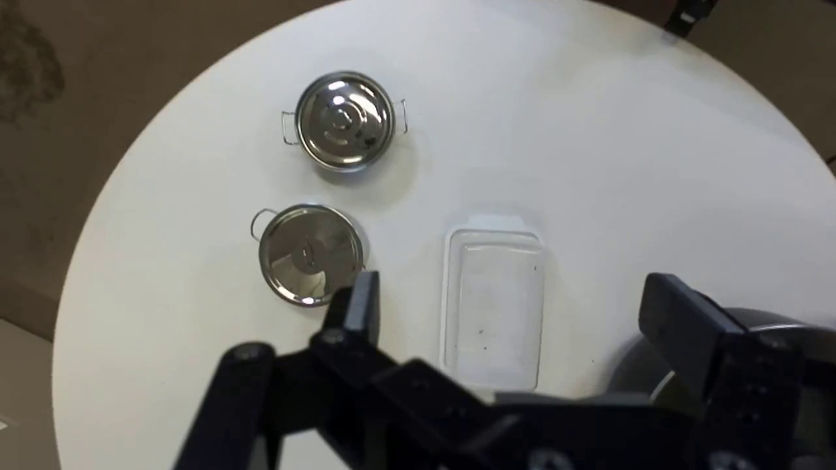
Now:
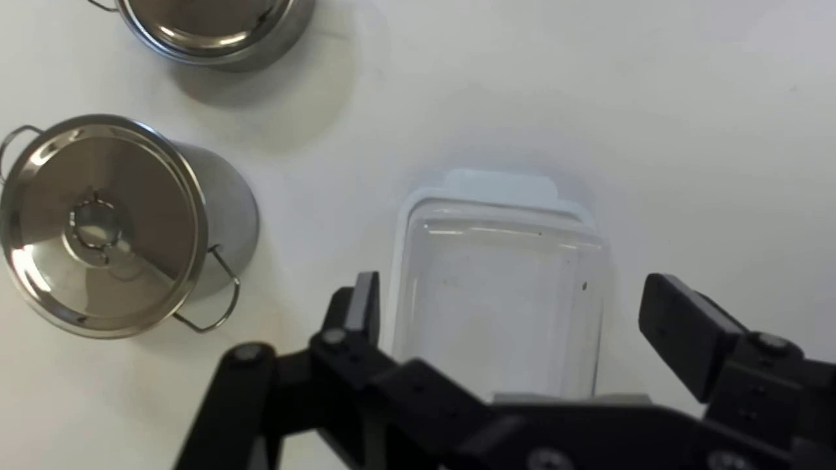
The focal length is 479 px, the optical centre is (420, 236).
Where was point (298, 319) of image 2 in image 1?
[391, 299]
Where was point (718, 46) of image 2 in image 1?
[602, 146]
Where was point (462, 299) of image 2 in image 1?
[480, 282]
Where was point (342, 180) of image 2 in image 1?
[412, 223]
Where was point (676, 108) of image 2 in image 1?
[584, 178]
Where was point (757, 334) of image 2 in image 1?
on the gripper
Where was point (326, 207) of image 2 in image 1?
[404, 237]
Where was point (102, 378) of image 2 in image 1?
[282, 339]
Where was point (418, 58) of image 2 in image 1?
[450, 157]
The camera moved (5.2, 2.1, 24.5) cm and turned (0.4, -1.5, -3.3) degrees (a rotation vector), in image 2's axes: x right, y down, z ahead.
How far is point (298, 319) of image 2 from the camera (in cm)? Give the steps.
In image 1: (391, 299)
Lens distortion: small
Corrected for the turn = (391, 299) rotated by (-0.4, 1.5, 3.3) degrees = (400, 301)
Shift in x = 400 − 298 = 102 px
Pixels from centre = 400 − 420 = -20 px
Depth = (focal length × move right − pixels from centre × move ahead) ÷ shift = (479 × 5.2 − (-20) × 24.5) ÷ 102 = (2490.8 − (-490)) ÷ 102 = 2980.8 ÷ 102 = 29.2 cm
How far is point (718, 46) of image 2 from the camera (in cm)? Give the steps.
In image 1: (602, 146)
Lens distortion: small
Corrected for the turn = (602, 146) rotated by (-0.4, 1.5, 3.3) degrees = (621, 160)
Shift in y = 160 − 46 = 114 px
Pixels from centre = 160 − 236 = -76 px
Depth = (focal length × move down − pixels from centre × move ahead) ÷ shift = (479 × 2.1 − (-76) × 24.5) ÷ 114 = (1005.9 − (-1862)) ÷ 114 = 2867.9 ÷ 114 = 25.2 cm
